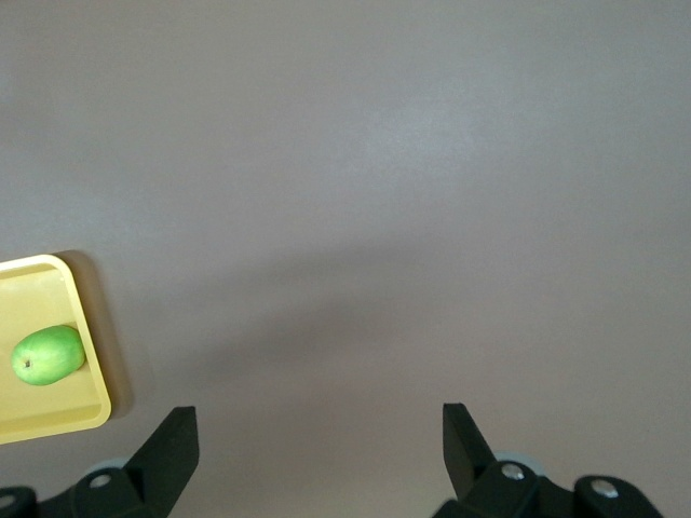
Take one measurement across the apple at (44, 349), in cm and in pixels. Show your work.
True span ~ 7.4 cm
Opposite edges: (36, 331), (60, 380)
Apparent span = sqrt((60 - 36)**2 + (380 - 331)**2) = 55 px
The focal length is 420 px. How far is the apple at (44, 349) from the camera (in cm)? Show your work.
Depth = focal length * true span / apparent span = 420 * 7.4 / 55 = 56.5 cm
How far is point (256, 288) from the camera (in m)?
0.594
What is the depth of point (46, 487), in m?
0.667
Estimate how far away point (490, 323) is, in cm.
58.4
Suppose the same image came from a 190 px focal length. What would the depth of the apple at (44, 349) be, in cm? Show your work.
Depth = focal length * true span / apparent span = 190 * 7.4 / 55 = 25.6 cm
